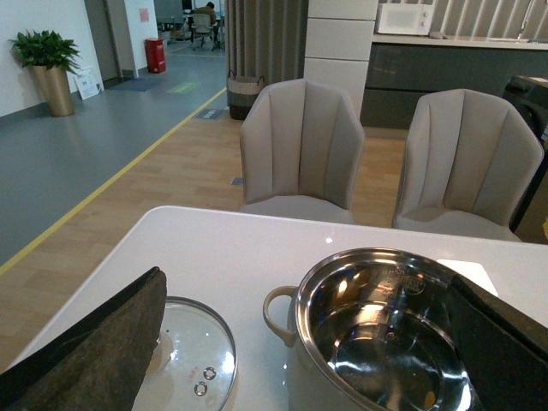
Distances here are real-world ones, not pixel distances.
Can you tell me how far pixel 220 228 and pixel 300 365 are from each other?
0.456 metres

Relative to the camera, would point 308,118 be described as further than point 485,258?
Yes

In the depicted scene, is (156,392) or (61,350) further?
(156,392)

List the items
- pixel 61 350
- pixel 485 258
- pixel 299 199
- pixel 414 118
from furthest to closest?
pixel 299 199 → pixel 414 118 → pixel 485 258 → pixel 61 350

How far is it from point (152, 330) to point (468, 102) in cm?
146.1

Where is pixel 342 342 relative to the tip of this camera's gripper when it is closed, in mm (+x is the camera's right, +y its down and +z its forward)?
(81, 149, 341)

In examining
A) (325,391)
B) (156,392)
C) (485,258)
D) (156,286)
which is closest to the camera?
(156,286)

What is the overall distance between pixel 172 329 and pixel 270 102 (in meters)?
1.045

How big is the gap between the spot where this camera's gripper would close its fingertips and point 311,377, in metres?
0.270

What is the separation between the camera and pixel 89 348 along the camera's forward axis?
67 mm

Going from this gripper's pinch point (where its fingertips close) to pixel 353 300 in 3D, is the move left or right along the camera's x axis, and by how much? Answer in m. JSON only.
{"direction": "right", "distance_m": 0.099}

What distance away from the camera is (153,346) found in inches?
3.66

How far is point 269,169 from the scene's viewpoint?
1449 millimetres

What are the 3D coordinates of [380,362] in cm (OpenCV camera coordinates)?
(13.6, 19.1, 43.0)

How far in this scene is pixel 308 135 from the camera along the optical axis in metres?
1.397

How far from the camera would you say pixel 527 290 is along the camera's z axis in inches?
24.52

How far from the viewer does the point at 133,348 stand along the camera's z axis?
0.266 ft

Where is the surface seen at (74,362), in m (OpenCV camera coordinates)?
(-0.037, 0.028, 0.063)

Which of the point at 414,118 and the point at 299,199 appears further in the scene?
the point at 299,199

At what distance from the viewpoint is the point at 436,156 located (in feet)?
4.242

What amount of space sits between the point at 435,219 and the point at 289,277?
3.140ft

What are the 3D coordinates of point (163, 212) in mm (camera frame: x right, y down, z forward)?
(-260, 4, 813)

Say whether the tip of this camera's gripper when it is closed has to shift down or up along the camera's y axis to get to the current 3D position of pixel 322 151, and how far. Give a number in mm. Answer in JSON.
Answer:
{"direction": "up", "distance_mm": 264}

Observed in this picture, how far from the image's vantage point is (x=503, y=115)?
1.235 m

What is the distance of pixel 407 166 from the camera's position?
4.189ft

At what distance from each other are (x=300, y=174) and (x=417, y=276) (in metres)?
1.066

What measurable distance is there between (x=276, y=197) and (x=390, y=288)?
1044 millimetres
